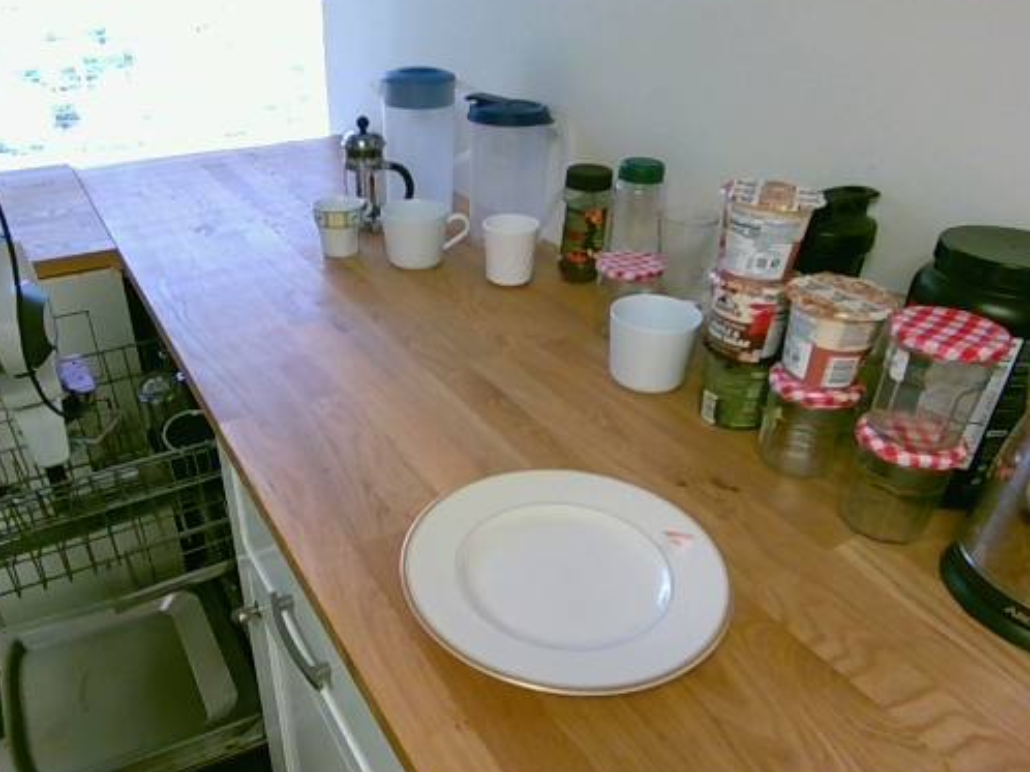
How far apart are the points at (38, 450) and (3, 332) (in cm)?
16.8
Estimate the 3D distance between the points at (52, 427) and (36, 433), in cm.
1.9
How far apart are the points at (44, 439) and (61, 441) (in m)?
0.018
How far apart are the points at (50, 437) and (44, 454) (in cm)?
2.2
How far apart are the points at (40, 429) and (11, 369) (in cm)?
10.4
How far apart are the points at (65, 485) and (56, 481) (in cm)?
1.4
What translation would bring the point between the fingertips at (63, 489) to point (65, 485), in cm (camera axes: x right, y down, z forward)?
0.8, -0.6, -1.1
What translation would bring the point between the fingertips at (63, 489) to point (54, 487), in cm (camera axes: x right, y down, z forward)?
-0.3, -0.4, -1.8
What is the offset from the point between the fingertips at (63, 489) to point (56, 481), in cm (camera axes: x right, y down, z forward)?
0.2, -1.2, -2.2
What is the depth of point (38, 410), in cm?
91.7
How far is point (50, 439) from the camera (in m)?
0.927
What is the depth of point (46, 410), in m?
0.920
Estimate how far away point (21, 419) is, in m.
0.908
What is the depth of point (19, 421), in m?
0.907
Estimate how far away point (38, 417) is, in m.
0.915
